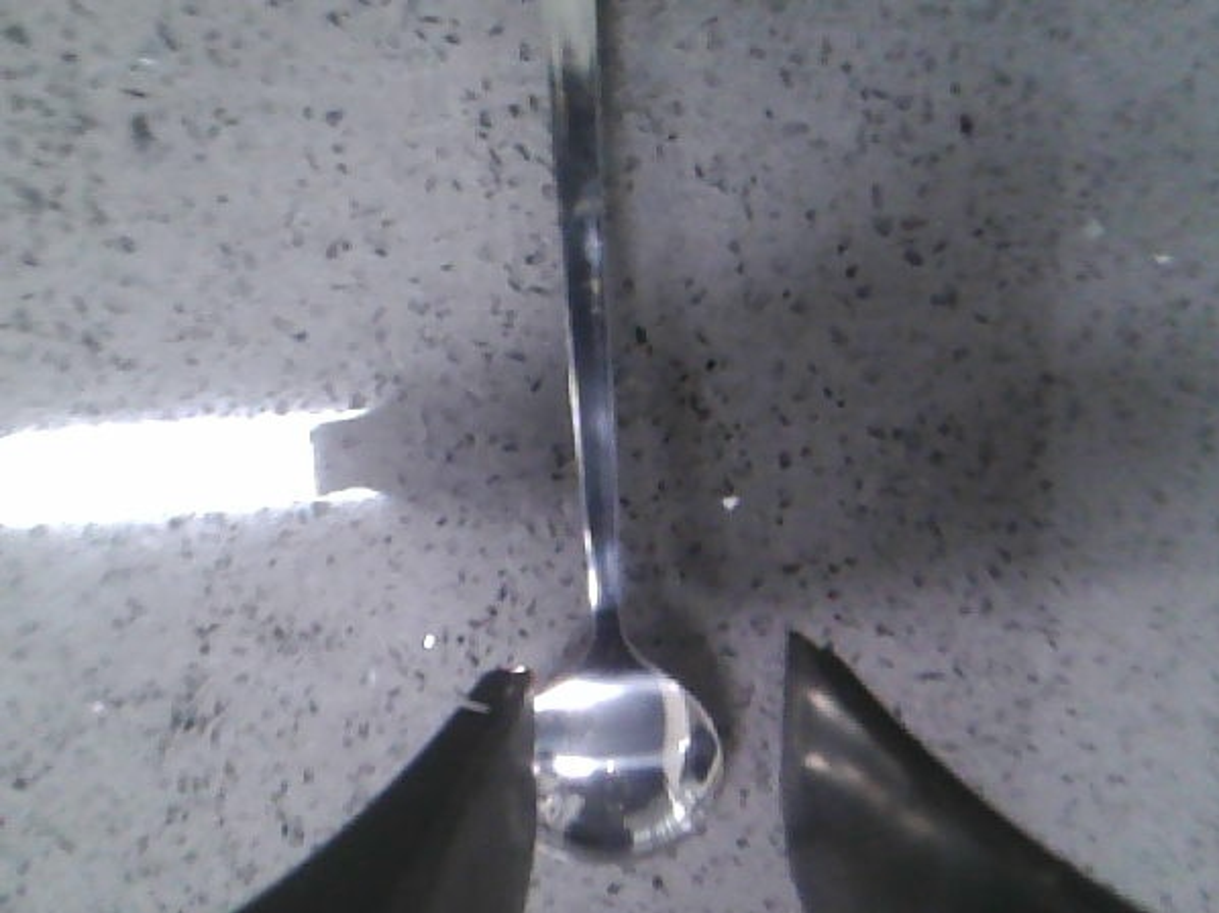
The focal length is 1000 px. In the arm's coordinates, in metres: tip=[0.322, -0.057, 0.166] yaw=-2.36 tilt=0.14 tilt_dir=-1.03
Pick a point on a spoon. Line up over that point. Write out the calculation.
Spoon: at (626, 744)
Spot straight below the gripper: (656, 582)
Gap right in the image ≈ -0.006 m
Gap up in the image ≈ -0.030 m
Image right, in the arm's axes = (cos(yaw), sin(yaw)) = (cos(-2.36), sin(-2.36)) = (-0.710, -0.704)
Image up, in the arm's axes = (-sin(yaw), cos(yaw)) = (0.704, -0.710)
Move = gap right · image right + gap up · image up = -0.006 · (-0.710, -0.704) + (-0.030) · (0.704, -0.710) = (-0.017, 0.026) m
Goal = tip + move = (0.322, -0.057) + (-0.017, 0.026) = (0.305, -0.031) m
Distance to move = √((-0.017)² + 0.026²) = 0.031 m
Lined up to begin with (within 0.02 m)? 0.031 ≥ 0.02, so no
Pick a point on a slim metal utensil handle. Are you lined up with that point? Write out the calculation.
Slim metal utensil handle: at (596, 498)
Spot straight below the gripper: (656, 582)
Gap right in the image ≈ -0.009 m
Gap up in the image ≈ 0.015 m
Image right, in the arm's axes = (cos(yaw), sin(yaw)) = (cos(-2.36), sin(-2.36)) = (-0.710, -0.704)
Image up, in the arm's axes = (-sin(yaw), cos(yaw)) = (0.704, -0.710)
Move = gap right · image right + gap up · image up = -0.009 · (-0.710, -0.704) + 0.015 · (0.704, -0.710) = (0.017, -0.004) m
Goal = tip + move = (0.322, -0.057) + (0.017, -0.004) = (0.339, -0.061) m
Distance to move = √(0.017² + (-0.004)²) = 0.017 m
Lined up (within 0.02 m)? 0.017 < 0.02, so yes
